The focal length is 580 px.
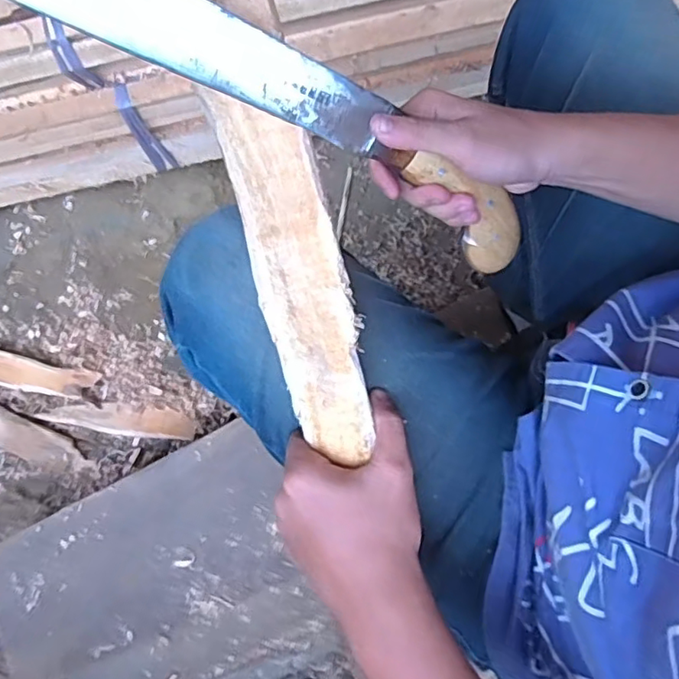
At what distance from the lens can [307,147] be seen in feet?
1.072

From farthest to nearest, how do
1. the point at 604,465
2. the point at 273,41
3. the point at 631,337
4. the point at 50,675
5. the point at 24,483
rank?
the point at 24,483
the point at 50,675
the point at 631,337
the point at 604,465
the point at 273,41

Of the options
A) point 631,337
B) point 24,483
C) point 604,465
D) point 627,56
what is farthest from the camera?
point 24,483

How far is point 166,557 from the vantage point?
2.683 feet

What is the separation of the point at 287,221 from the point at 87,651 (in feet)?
2.399

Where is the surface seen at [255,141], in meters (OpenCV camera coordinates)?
(-0.051, -0.121, 0.331)

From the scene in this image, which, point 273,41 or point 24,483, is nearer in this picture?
point 273,41

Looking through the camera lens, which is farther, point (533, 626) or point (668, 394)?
point (533, 626)

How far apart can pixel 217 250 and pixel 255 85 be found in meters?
0.111

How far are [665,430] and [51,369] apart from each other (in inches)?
38.11

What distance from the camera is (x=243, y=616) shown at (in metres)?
0.805

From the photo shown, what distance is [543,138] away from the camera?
0.327 m

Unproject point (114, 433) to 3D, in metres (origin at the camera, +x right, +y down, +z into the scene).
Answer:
(-0.384, 0.148, 0.997)

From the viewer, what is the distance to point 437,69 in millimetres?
736

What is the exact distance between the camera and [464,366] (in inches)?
16.80

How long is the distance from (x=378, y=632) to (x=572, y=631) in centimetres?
12.8

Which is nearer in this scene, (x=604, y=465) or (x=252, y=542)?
(x=604, y=465)

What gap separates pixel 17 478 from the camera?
100.5 cm

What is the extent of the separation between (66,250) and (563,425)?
901 mm

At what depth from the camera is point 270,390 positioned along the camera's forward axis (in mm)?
385

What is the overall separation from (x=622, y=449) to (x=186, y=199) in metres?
0.795

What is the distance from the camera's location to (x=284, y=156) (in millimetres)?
328

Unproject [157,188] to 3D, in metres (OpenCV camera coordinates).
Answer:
(-0.307, -0.261, 0.932)
